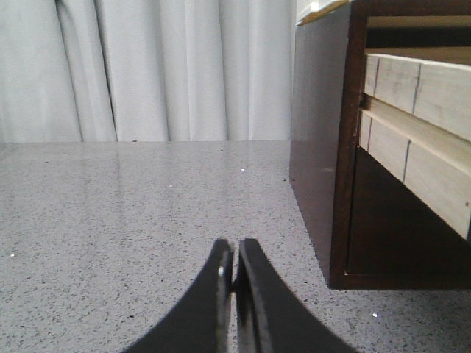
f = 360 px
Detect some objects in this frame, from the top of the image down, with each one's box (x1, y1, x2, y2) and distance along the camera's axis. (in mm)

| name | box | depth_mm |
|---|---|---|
| white curtain | [0, 0, 296, 142] | 710 |
| brown wooden cabinet | [290, 0, 471, 289] | 266 |
| light wooden block | [375, 54, 421, 113] | 194 |
| light wooden block | [364, 55, 379, 96] | 227 |
| light wooden block | [414, 61, 471, 141] | 150 |
| light wooden block | [359, 111, 372, 151] | 239 |
| light wooden block | [368, 118, 409, 181] | 205 |
| light wooden block | [404, 142, 471, 239] | 151 |

